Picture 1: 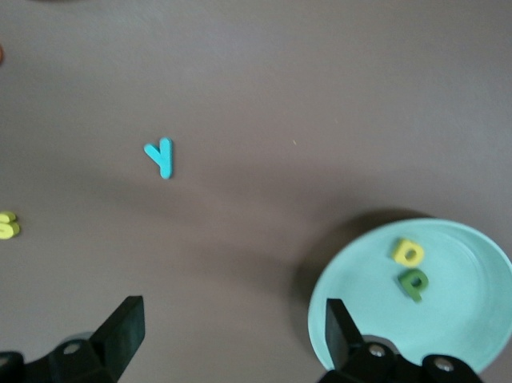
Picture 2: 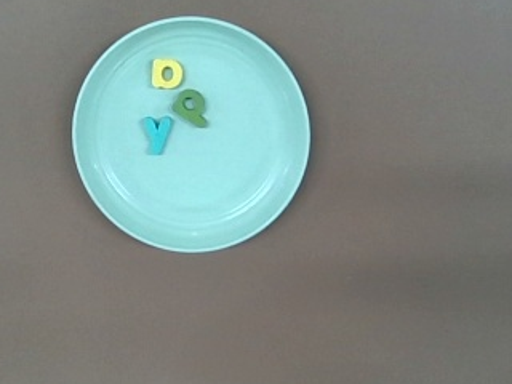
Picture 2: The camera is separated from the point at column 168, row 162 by fifty-four centimetres.
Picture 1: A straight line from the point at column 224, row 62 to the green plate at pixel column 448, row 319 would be thirty-four centimetres long.
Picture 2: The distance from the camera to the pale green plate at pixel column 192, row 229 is fifty-five centimetres.
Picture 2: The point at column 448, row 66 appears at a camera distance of fifty-four centimetres.
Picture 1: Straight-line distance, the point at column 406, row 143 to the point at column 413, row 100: four centimetres.
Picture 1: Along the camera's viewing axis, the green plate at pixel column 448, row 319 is thirty-two centimetres out.
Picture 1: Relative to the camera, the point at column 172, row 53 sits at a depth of twenty-six centimetres.
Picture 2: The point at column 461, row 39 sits fifty-four centimetres from the camera.
